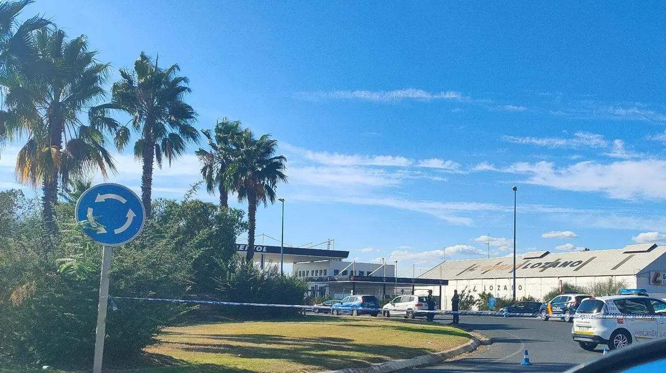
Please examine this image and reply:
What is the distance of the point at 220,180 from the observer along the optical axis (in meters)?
41.2

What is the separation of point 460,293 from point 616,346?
2077 inches

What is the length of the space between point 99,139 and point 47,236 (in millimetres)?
11715

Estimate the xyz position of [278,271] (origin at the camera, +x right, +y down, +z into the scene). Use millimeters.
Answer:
(-3233, 5074, 36031)

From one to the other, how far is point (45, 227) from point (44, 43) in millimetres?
11854

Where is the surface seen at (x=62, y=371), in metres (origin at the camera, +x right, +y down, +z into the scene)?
(-4.26, 2.91, 9.54)

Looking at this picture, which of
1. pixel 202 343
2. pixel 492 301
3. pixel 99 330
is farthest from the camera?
pixel 492 301

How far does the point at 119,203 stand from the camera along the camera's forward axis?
7.89 meters

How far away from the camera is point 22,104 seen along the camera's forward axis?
19062 mm

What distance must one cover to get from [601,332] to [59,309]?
13.2 metres

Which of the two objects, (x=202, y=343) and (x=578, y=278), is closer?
(x=202, y=343)

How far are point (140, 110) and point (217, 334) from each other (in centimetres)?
1492

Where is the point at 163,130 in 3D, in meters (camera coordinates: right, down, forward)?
(-8.41, -2.79, 30.08)

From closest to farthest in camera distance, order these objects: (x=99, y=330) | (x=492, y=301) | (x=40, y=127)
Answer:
(x=99, y=330) < (x=40, y=127) < (x=492, y=301)

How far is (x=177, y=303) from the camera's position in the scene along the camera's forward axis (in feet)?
38.3

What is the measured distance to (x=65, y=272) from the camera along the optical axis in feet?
33.7

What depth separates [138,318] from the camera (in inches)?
416

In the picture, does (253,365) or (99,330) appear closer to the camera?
(99,330)

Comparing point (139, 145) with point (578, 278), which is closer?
point (139, 145)

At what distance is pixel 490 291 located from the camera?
216ft

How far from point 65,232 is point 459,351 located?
1090 centimetres

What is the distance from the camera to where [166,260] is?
37.4 ft

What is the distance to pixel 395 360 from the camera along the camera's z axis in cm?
1334
